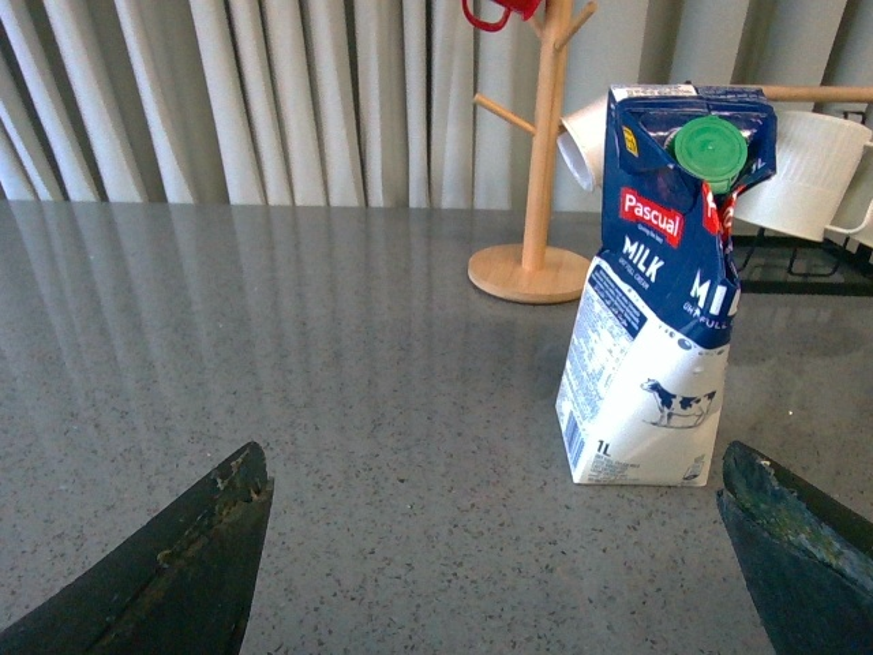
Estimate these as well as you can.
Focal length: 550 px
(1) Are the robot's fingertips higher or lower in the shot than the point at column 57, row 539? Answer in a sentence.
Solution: In the shot, the robot's fingertips appear higher than the point at column 57, row 539.
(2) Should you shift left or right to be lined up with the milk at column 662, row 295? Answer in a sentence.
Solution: Pretty sure it's right.
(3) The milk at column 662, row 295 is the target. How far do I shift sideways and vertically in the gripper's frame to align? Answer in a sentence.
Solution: It's 92mm right and 36mm down.
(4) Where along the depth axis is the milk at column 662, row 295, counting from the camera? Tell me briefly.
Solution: 243mm from the camera.
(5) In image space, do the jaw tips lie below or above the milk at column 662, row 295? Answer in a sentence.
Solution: In the picture, the jaw tips are below the milk at column 662, row 295.
